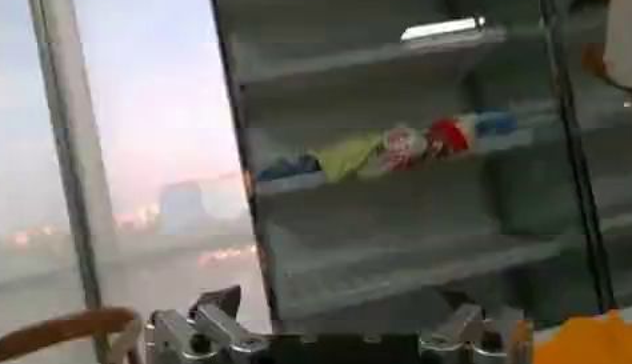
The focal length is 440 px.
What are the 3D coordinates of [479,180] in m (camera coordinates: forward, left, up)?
(1.729, -0.636, 0.005)

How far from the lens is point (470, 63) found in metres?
1.627

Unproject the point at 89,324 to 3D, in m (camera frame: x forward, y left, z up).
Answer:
(1.542, 0.810, -0.511)

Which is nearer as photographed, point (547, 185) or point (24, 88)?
point (547, 185)

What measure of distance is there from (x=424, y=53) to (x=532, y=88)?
36.3cm

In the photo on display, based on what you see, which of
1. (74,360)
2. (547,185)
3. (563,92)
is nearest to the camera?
(563,92)

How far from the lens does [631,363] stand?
49.2cm

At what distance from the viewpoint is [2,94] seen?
1.707 m

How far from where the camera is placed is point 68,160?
1.713 metres

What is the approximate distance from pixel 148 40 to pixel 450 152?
4.134 feet

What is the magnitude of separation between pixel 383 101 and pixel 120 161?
1.073m

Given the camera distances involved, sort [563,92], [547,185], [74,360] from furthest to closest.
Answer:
[74,360] → [547,185] → [563,92]

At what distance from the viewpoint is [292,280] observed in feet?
5.007

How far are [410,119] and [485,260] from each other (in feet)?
2.080

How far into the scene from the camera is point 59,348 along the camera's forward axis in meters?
1.618

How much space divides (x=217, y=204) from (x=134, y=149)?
1.326 feet

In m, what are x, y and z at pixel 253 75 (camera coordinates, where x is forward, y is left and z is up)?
(1.289, 0.182, 0.313)

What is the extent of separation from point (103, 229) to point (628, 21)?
186.4cm

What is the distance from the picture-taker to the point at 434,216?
5.576 feet

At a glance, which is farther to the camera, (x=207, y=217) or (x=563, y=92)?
(x=207, y=217)

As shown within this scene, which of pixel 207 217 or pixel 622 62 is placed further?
pixel 207 217

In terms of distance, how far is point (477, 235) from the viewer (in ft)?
5.616

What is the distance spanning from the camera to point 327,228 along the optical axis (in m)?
1.647
